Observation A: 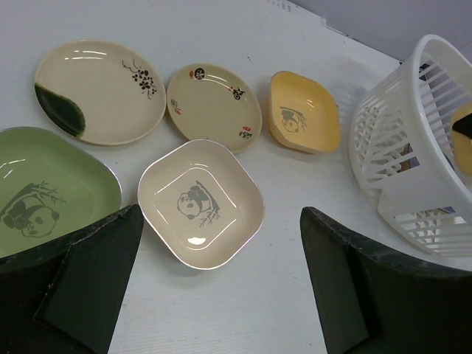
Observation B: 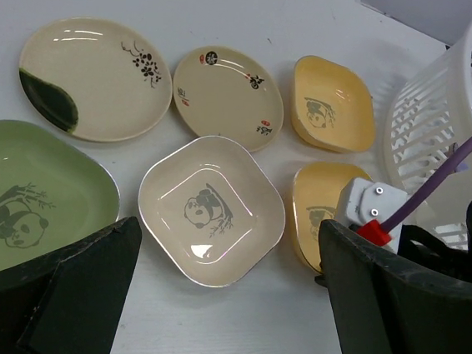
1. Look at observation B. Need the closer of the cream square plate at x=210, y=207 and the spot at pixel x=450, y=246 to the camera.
the cream square plate at x=210, y=207
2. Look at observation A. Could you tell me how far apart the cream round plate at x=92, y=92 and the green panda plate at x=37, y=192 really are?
0.141 m
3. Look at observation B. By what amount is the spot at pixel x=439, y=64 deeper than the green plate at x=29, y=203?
0.178 m
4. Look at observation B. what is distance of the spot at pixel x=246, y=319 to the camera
0.346 m
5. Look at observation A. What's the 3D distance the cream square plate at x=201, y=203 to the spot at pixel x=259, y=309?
0.155 m
